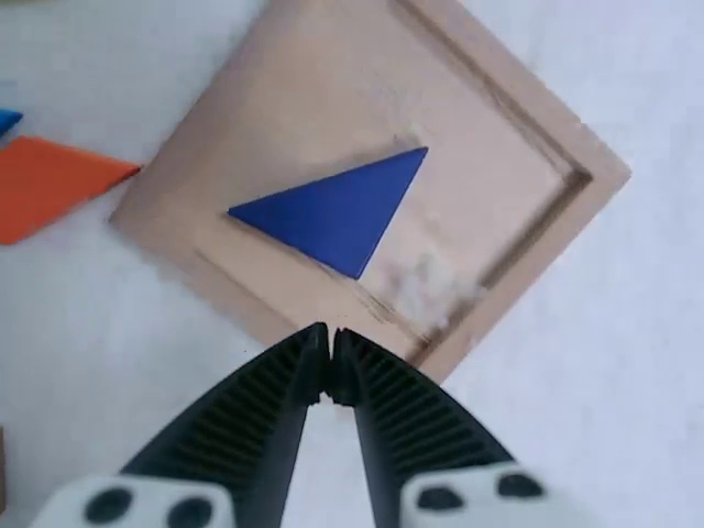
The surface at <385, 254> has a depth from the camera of 16 cm.
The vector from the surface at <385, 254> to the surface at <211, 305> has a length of 6 cm.
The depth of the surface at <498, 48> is 15 cm.
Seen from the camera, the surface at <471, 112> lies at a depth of 15 cm.
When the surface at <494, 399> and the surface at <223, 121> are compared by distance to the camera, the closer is the surface at <223, 121>.
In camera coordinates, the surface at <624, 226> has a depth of 16 cm.
